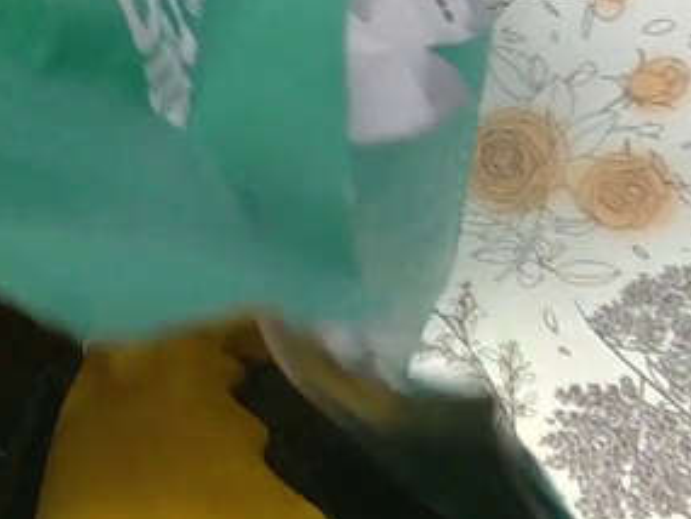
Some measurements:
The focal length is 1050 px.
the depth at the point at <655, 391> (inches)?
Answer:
Depth: 14.6 inches.
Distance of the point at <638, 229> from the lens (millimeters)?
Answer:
381 millimeters.
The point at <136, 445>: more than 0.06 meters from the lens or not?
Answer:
yes
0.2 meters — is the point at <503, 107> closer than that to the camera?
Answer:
no
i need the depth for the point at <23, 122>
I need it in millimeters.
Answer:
I'd estimate 88 millimeters.
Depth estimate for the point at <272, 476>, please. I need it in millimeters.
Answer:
Estimated at 95 millimeters.
